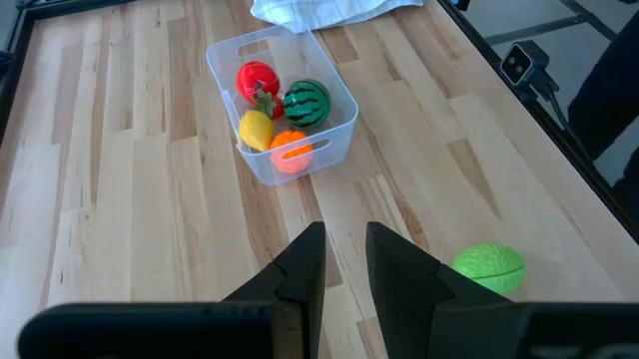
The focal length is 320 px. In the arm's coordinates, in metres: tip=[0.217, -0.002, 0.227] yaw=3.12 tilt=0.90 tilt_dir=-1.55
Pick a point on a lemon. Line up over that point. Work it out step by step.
Lemon: at (256, 125)
Where the gripper would land: (348, 331)
Gap right in the picture ≈ -0.101 m
Gap up in the picture ≈ 0.224 m
Picture right, in the arm's axes = (cos(yaw), sin(yaw)) = (cos(3.12), sin(3.12)) = (-1.000, 0.022)
Picture up, in the arm's axes = (-sin(yaw), cos(yaw)) = (-0.022, -1.000)
Move = gap right * picture right + gap up * picture up = -0.101 * (-1.000, 0.022) + 0.224 * (-0.022, -1.000) = (0.096, -0.226) m
Target = tip + move = (0.217, -0.002) + (0.096, -0.226) = (0.313, -0.228) m
Distance to move = sqrt(0.096^2 + (-0.226)^2) = 0.246 m
Already lined up (within 0.02 m)? 0.246 >= 0.02, so no
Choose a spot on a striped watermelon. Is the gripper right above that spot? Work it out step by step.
Striped watermelon: at (307, 98)
Where the gripper would land: (348, 331)
Gap right in the picture ≈ -0.038 m
Gap up in the picture ≈ 0.254 m
Picture right, in the arm's axes = (cos(yaw), sin(yaw)) = (cos(3.12), sin(3.12)) = (-1.000, 0.022)
Picture up, in the arm's axes = (-sin(yaw), cos(yaw)) = (-0.022, -1.000)
Move = gap right * picture right + gap up * picture up = -0.038 * (-1.000, 0.022) + 0.254 * (-0.022, -1.000) = (0.032, -0.255) m
Target = tip + move = (0.217, -0.002) + (0.032, -0.255) = (0.249, -0.257) m
Distance to move = sqrt(0.032^2 + (-0.255)^2) = 0.257 m
Lined up (within 0.02 m)? 0.257 >= 0.02, so no
